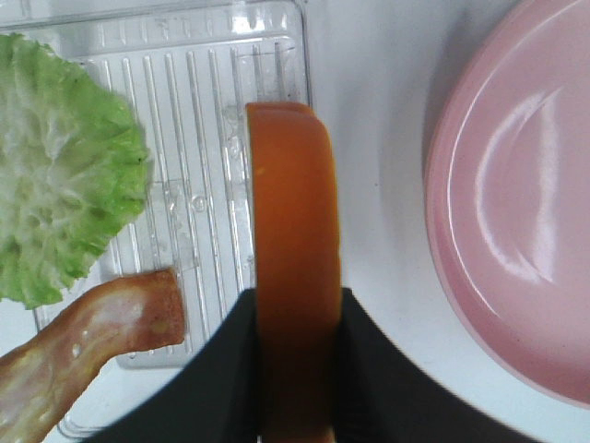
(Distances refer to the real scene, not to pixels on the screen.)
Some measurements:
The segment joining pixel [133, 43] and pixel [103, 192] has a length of 8 cm.
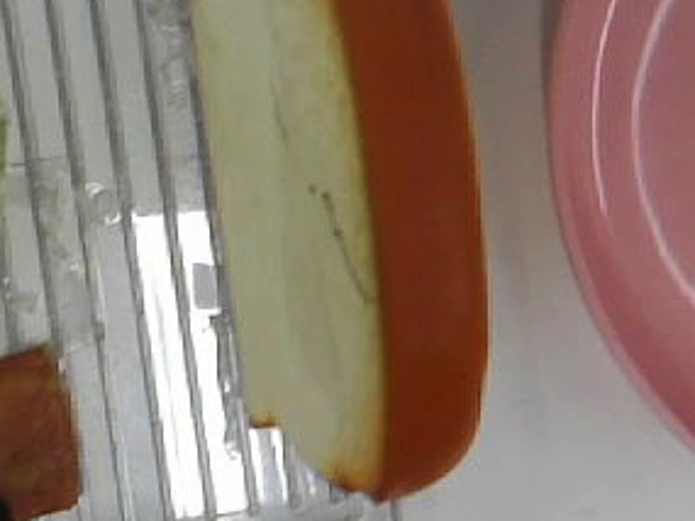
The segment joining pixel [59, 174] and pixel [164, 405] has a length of 7 cm.
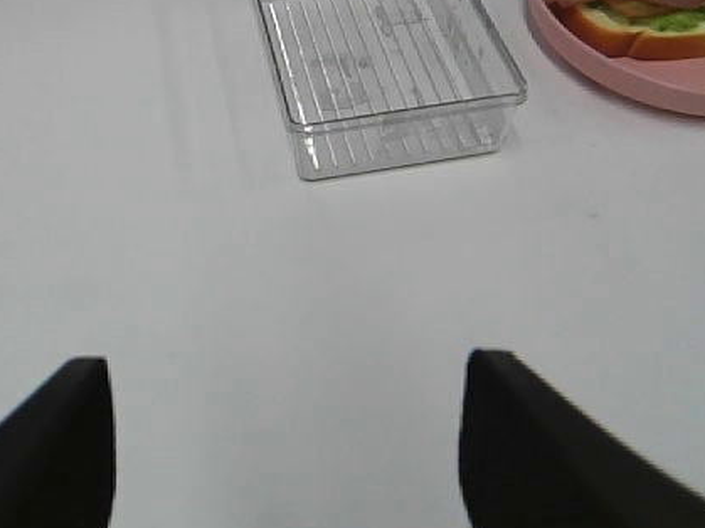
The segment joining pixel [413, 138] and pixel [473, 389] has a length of 37 cm.
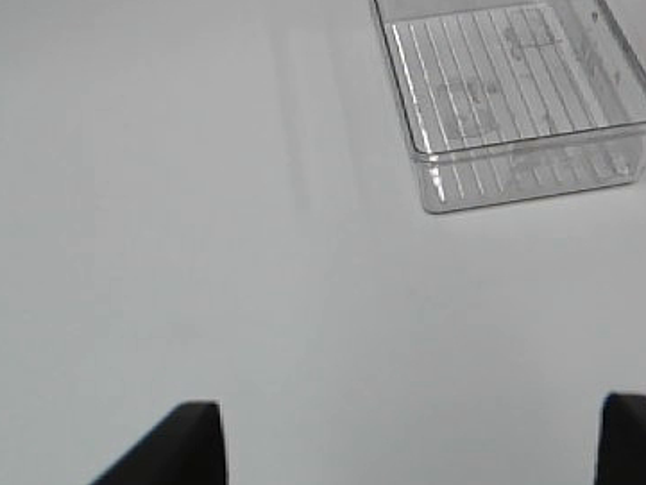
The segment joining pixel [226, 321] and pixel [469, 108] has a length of 20 cm.
